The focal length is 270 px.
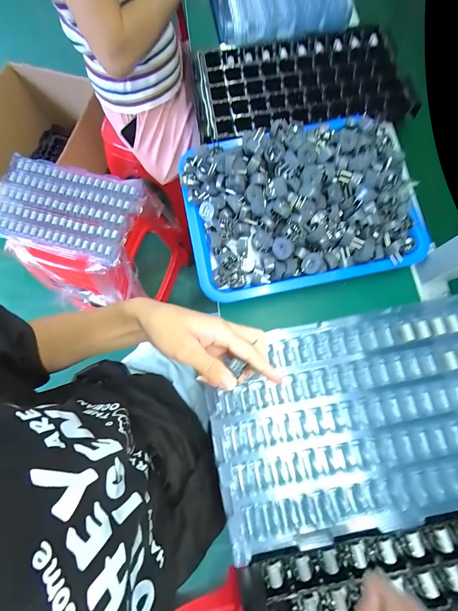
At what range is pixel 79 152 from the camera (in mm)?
1018

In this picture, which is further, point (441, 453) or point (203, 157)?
point (203, 157)

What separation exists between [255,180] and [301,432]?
0.35 m

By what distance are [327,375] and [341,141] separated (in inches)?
12.71

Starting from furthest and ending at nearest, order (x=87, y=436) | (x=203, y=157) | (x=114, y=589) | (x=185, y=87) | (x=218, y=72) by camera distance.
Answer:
(x=185, y=87)
(x=218, y=72)
(x=203, y=157)
(x=87, y=436)
(x=114, y=589)

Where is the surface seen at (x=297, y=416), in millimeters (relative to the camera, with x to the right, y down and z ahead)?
(86, 139, 339)

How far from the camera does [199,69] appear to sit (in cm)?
45.8

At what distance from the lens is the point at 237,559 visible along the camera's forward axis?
288 mm

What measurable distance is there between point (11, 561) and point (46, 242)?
715 mm

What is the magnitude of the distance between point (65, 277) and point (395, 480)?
0.82 meters

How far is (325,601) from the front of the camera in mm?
298

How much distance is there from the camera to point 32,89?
1.09 m

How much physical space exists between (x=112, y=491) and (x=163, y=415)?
200 mm

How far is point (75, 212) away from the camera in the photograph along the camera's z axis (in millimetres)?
695

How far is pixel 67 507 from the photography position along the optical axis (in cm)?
17.7

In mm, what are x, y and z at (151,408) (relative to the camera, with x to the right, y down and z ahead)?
(-122, 162, 426)

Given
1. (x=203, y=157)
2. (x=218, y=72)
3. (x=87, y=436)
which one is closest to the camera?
(x=87, y=436)

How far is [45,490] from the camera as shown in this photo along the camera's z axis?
175 mm

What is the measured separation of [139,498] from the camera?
0.26 meters

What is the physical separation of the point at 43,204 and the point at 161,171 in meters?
0.32

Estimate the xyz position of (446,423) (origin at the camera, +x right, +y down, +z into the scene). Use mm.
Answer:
(261, 142, 326)

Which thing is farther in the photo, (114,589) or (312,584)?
(312,584)
